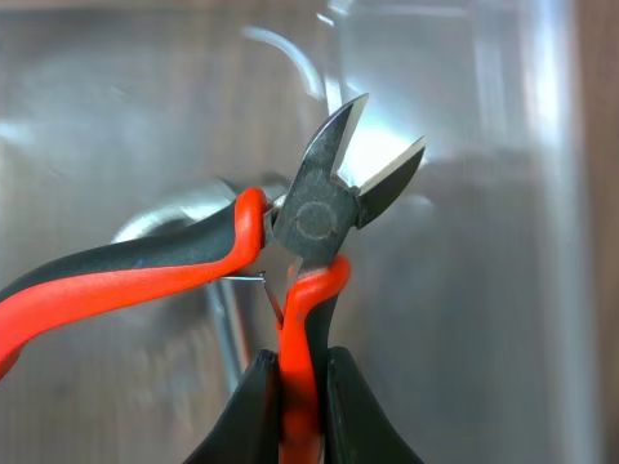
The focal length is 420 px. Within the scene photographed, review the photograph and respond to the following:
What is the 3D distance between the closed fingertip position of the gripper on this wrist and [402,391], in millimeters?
110

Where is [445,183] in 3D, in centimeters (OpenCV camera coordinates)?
(6.1, -2.2, 18.9)

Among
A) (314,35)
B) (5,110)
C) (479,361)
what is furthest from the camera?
(479,361)

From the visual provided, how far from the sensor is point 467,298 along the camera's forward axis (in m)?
0.194

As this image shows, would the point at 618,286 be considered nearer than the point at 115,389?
No

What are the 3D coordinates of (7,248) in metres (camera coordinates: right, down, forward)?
(-0.109, 0.006, 0.146)

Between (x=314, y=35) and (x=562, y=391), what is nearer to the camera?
(x=314, y=35)

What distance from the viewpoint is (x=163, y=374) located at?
163 mm

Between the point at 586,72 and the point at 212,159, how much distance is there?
0.603ft

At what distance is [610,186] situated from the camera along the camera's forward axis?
21.3 cm

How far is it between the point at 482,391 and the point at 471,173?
102mm

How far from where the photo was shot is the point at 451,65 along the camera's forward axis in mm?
187

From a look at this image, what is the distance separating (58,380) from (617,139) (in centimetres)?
27.4

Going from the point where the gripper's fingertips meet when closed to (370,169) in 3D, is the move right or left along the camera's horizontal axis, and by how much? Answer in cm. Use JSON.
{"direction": "right", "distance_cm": 3.0}

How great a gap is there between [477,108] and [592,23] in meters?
0.077

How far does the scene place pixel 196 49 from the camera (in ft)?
0.523

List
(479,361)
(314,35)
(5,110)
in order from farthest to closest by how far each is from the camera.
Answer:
(479,361) > (314,35) > (5,110)

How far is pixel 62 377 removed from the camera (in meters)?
0.153

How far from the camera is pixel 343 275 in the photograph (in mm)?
84

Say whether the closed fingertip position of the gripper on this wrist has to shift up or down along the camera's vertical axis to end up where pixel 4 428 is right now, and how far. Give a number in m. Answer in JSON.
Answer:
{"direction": "down", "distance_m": 0.038}

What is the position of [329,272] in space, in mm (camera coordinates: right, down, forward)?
(4, 8, 83)

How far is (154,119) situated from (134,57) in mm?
24

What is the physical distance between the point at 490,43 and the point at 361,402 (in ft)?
0.601

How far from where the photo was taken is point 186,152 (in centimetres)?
16.0

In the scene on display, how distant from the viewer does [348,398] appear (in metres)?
0.069

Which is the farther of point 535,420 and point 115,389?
point 535,420

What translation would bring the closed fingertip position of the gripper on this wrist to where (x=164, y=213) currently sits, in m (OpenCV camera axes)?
(-0.052, -0.042, 0.064)
